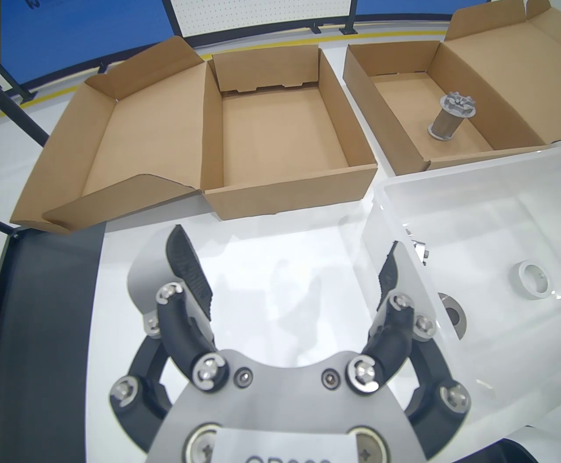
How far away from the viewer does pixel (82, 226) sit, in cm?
The depth is 26.4 centimeters.
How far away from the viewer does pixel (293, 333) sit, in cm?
I'd say 23.3 centimeters.
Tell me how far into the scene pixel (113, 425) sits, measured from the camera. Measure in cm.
Roughly 20.1 centimeters.
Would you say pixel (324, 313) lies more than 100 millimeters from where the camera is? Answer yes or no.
yes
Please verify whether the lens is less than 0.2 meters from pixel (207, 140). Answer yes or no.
no
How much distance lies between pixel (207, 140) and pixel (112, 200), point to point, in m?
Straight line: 0.143 meters.
